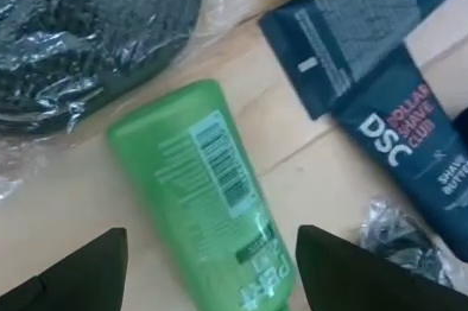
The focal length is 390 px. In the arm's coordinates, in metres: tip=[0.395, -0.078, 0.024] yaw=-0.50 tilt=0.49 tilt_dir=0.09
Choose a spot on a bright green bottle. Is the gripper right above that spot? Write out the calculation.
Bright green bottle: pixel (209, 221)
Spot straight below the gripper: (209, 234)
Error right in the image ≈ 0.000 m
Error up in the image ≈ 0.004 m
Image right, in the arm's axes = (cos(yaw), sin(yaw)) = (cos(-0.50), sin(-0.50)) = (0.878, -0.479)
Image up, in the arm's axes = (-sin(yaw), cos(yaw)) = (0.479, 0.878)
Move = error right * image right + error up * image up = 0.000 * (0.878, -0.479) + 0.004 * (0.479, 0.878) = (0.002, 0.004) m
Target = tip + move = (0.395, -0.078) + (0.002, 0.004) = (0.397, -0.074) m
Distance to move = sqrt(0.002^2 + 0.004^2) = 0.004 m
Lined up (within 0.02 m)? 0.004 < 0.02, so yes
